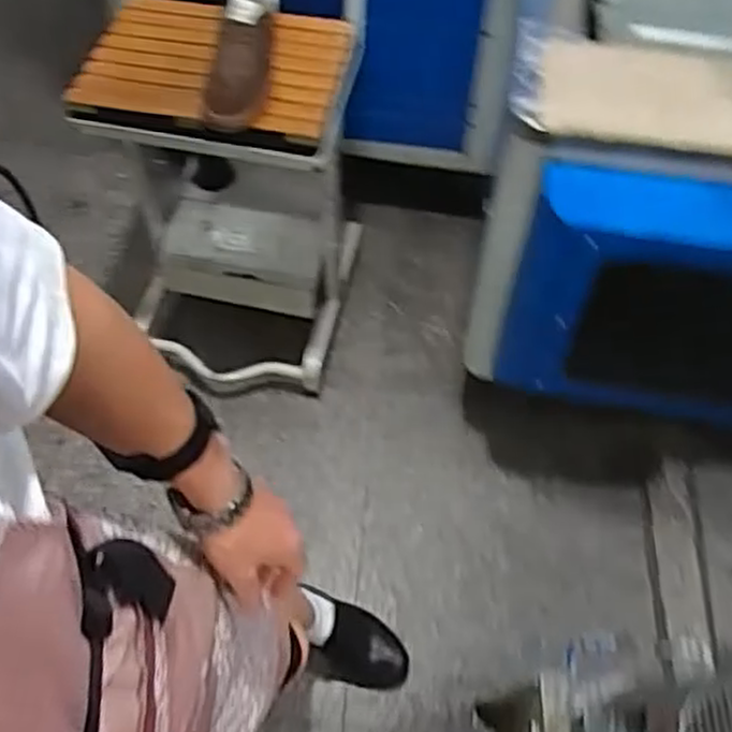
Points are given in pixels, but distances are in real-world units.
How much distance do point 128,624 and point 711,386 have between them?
3.071 ft

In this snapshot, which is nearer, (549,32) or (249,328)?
(549,32)

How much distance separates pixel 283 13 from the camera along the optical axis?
1.218m

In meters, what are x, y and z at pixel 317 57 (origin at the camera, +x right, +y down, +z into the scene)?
(-0.074, -0.465, 1.157)

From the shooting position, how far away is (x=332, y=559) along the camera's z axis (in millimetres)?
1454

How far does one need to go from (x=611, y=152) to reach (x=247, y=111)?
0.484 m

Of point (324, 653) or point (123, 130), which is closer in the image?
point (123, 130)

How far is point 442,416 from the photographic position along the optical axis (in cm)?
158.5

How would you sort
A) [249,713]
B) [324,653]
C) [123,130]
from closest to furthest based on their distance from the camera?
[249,713]
[123,130]
[324,653]

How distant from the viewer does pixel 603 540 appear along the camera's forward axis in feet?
4.971

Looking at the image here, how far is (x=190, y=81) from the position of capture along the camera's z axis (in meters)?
1.134

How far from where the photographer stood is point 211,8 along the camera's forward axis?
1223 mm

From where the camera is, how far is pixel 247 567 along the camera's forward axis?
62.4cm

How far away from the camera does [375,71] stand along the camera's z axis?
155.0cm

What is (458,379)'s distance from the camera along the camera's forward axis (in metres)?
1.640

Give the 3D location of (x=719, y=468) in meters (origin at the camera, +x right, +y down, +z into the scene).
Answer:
(0.644, 0.182, 1.514)

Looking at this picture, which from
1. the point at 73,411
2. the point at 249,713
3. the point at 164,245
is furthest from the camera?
the point at 164,245

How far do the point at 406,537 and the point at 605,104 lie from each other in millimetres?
815

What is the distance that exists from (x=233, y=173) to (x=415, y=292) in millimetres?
459

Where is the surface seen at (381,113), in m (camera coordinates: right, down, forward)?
(0.031, -0.528, 1.619)

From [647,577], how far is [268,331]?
826 mm

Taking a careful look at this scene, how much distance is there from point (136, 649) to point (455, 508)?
1007 mm

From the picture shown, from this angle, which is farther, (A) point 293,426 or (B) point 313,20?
(A) point 293,426
